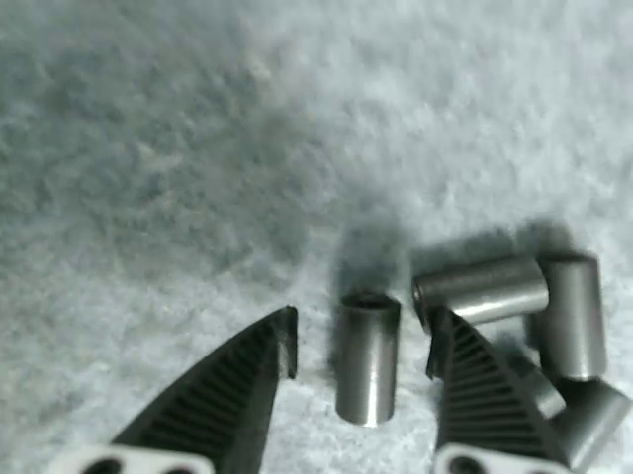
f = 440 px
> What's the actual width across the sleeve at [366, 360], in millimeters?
Roughly 15mm.
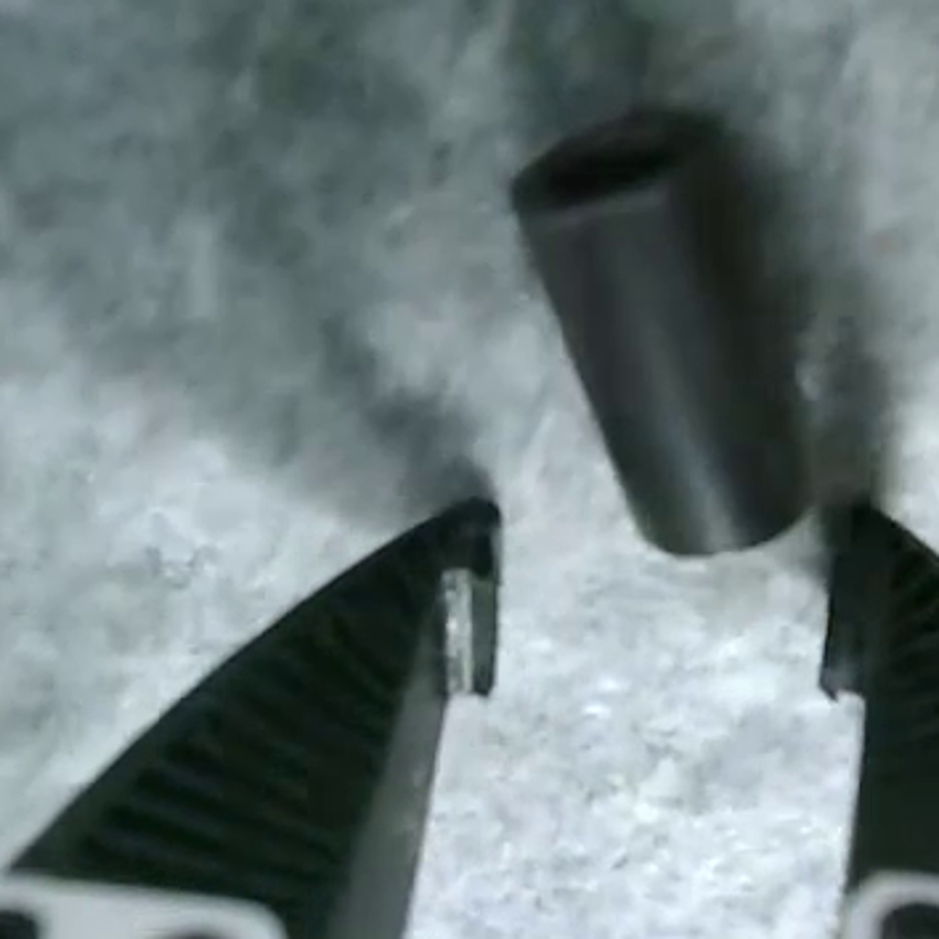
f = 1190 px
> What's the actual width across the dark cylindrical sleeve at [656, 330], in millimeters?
Roughly 16mm.
